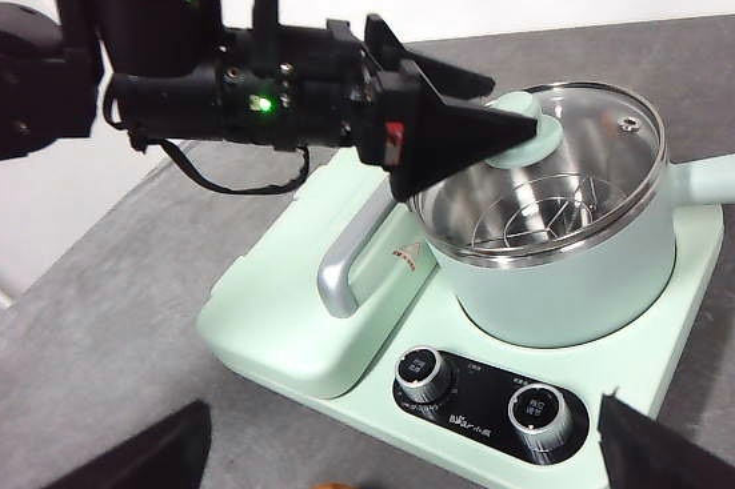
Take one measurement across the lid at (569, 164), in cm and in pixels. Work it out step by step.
Real span: about 14.9 cm
Edge pixels: (466, 261), (640, 98)
Span in pixels = sqrt((640 - 466)^2 + (261 - 98)^2) = 238 px
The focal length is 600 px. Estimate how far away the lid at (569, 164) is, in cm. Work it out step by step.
Distance from the camera = focal length * real span / span in pixels = 600 * 14.9 / 238 = 37.6 cm
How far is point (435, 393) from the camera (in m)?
0.39
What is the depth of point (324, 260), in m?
0.42
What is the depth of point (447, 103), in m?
0.31
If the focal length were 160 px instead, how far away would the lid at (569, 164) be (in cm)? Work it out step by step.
Distance from the camera = focal length * real span / span in pixels = 160 * 14.9 / 238 = 10.0 cm
